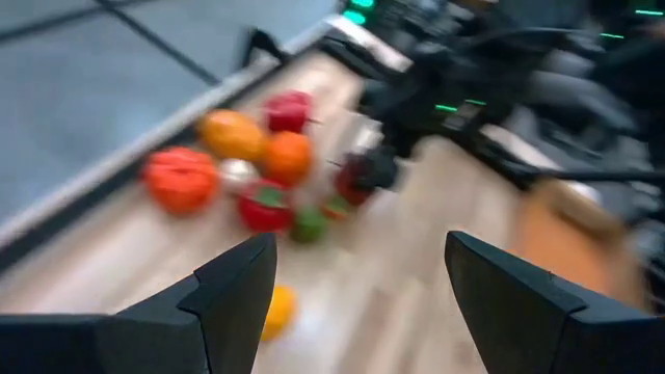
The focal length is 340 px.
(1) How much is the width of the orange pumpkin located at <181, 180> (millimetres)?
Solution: 75
